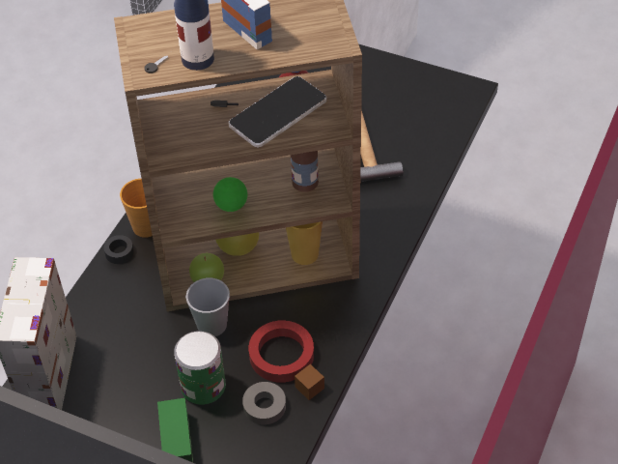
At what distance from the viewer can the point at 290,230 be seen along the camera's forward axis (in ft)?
6.837

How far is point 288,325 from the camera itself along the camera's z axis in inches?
81.11

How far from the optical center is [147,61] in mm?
1752

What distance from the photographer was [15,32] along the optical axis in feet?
12.776

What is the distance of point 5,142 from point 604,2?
1928 millimetres

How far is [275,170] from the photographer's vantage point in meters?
2.072

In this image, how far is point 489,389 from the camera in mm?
3003

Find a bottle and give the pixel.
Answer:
[304, 171]

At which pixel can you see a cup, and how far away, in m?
(209,304), 2.091 m

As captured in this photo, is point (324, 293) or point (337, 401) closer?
point (337, 401)

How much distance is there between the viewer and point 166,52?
1.762 m

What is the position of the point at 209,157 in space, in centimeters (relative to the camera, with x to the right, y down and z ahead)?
(-15.2, -11.4, 186.2)

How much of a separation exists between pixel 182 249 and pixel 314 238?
0.253 meters

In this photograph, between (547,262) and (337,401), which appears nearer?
(337,401)

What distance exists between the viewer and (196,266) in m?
2.095

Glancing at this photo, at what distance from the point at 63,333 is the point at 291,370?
37.6 centimetres

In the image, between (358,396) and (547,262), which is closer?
(358,396)

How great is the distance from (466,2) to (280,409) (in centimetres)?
229.2

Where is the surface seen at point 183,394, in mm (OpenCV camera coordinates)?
(-204, 265, 1992)
